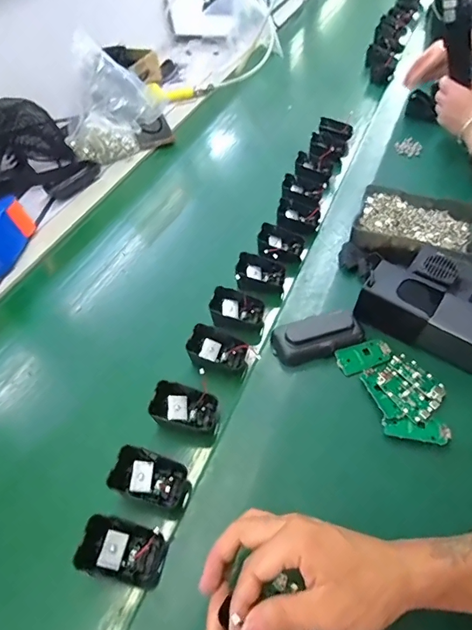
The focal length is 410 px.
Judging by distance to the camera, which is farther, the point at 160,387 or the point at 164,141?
the point at 164,141

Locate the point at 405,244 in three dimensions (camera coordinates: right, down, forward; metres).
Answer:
(0.233, -0.097, 0.559)

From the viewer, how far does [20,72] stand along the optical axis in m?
1.034

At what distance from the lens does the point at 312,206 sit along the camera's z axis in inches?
26.20

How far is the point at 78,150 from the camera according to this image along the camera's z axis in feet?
2.743

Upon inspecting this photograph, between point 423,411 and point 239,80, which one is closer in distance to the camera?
point 423,411

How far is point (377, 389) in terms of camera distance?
1.460 ft

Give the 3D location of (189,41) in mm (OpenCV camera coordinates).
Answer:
(-142, -829, 1242)

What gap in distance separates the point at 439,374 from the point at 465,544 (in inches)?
8.24

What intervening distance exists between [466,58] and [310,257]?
449 millimetres

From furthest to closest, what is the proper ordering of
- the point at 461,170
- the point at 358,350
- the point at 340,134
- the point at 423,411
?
the point at 340,134, the point at 461,170, the point at 358,350, the point at 423,411

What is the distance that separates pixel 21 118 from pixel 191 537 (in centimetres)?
78.7

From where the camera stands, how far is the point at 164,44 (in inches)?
49.19

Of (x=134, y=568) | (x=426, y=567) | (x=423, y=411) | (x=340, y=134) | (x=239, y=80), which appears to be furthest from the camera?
(x=239, y=80)

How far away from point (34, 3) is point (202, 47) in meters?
0.448

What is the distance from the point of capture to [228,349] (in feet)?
1.619

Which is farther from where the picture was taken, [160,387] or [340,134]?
[340,134]

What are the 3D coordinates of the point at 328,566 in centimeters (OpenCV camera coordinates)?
(6.1, 16.5, 26.9)

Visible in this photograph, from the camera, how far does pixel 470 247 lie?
1.777 feet

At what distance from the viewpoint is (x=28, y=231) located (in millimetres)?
676

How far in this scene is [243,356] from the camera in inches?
19.39

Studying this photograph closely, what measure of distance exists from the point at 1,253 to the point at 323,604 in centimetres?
63.8

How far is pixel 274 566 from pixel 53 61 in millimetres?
1266
